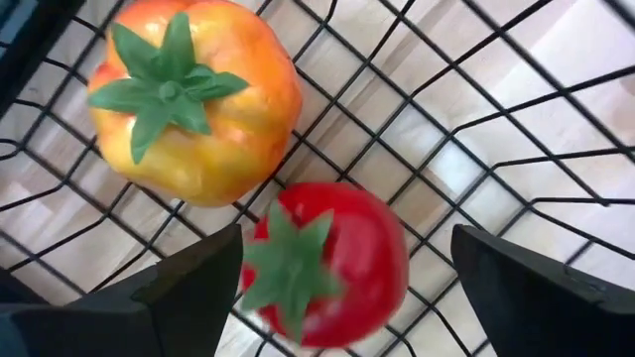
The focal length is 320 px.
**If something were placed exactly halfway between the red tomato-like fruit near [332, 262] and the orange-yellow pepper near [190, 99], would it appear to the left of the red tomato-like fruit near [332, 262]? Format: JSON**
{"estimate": "yes"}

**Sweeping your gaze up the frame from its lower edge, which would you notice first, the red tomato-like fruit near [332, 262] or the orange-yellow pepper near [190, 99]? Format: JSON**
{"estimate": "the red tomato-like fruit"}

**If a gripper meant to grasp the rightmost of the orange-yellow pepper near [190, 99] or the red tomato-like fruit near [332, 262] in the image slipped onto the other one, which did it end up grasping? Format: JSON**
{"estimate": "the orange-yellow pepper"}

